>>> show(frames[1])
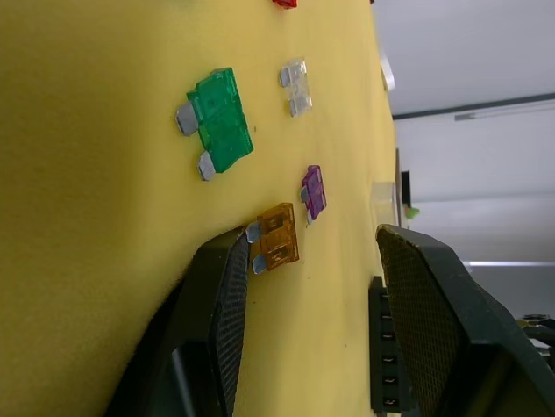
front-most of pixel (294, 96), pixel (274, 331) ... Pixel (274, 331).
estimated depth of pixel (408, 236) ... 81 millimetres.
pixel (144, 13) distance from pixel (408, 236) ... 71 millimetres.
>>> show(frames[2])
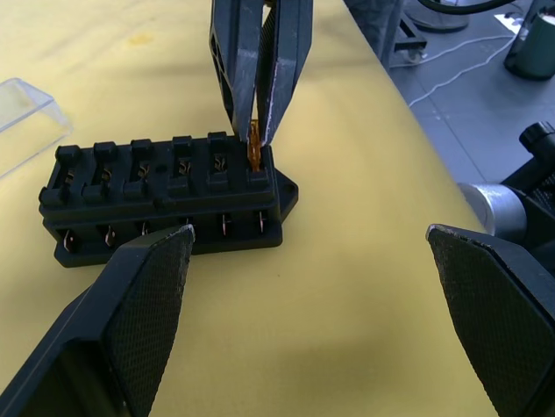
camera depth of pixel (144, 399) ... 68 millimetres.
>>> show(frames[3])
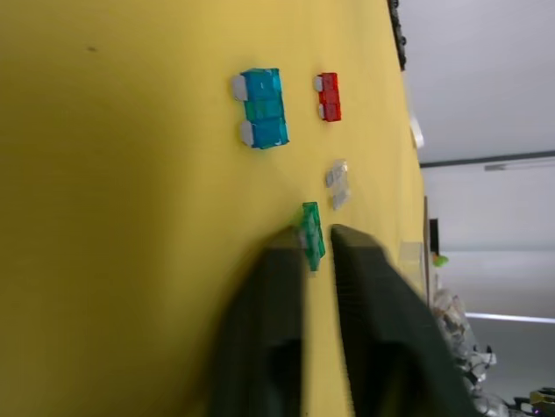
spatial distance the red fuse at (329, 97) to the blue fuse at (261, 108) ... 64 millimetres.
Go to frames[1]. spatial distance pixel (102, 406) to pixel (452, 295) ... 60 millimetres.
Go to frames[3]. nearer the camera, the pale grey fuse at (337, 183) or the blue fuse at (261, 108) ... The blue fuse.
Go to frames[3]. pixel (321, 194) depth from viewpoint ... 136 millimetres.
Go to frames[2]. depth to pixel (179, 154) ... 135 millimetres.
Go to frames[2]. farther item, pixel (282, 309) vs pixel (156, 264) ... Pixel (282, 309).
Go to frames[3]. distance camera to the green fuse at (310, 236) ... 107 millimetres.
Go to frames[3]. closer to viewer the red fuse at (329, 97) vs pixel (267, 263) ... Pixel (267, 263).
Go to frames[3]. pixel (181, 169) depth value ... 66 millimetres.
